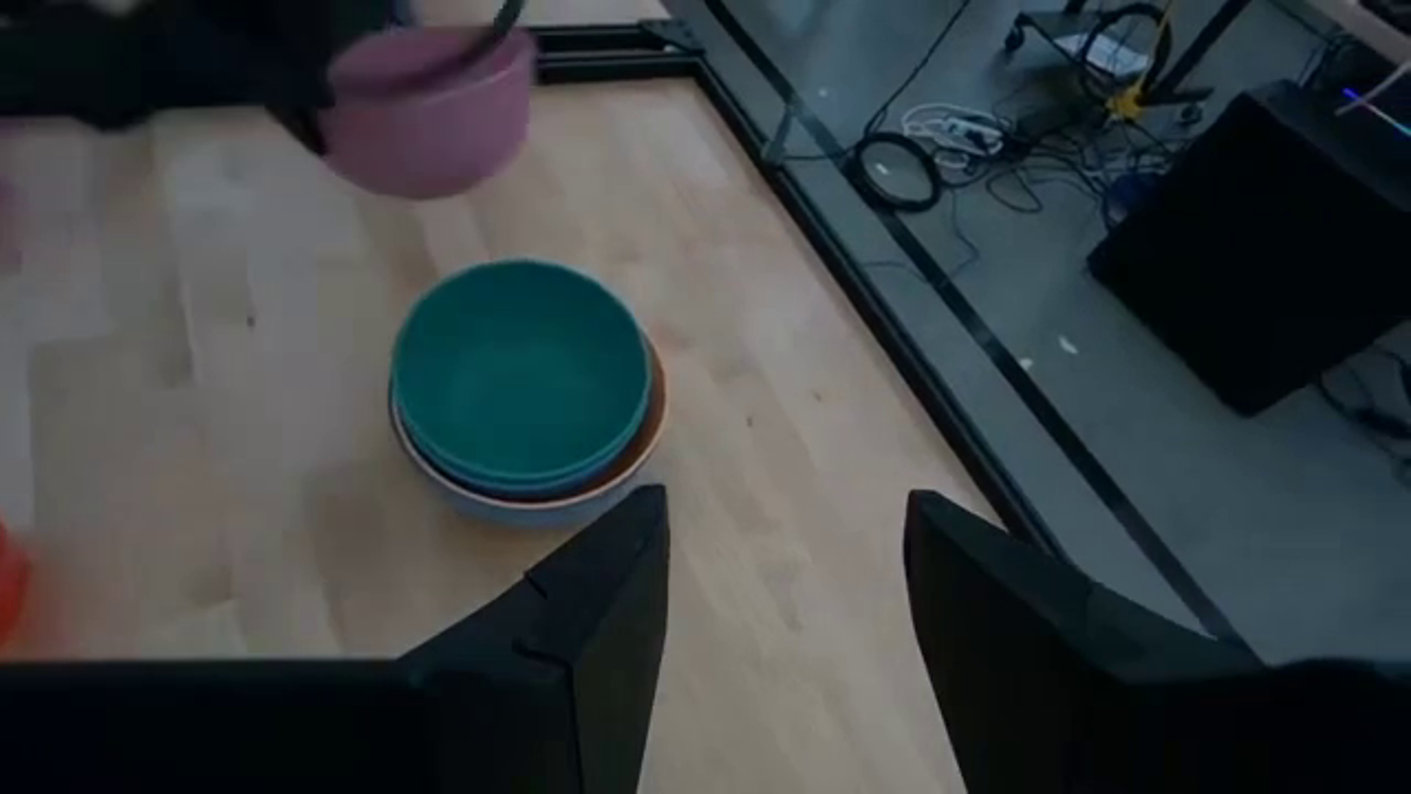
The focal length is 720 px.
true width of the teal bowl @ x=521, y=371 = 15 centimetres
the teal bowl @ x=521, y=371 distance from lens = 47 centimetres
